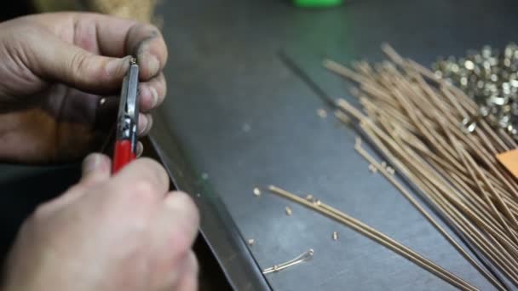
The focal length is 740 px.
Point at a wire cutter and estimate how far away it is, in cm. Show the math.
Location: (127, 119)
Endpoints: (116, 172), (134, 58)
Apparent size = sqrt((134 - 116)**2 + (172 - 58)**2) = 115 px
Physical size ~ 8.0 cm
Depth = focal length * physical size / apparent size = 740 * 8.0 / 115 = 51.5 cm
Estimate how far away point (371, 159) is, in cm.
64.8
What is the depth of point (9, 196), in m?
0.64
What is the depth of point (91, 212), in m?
0.44
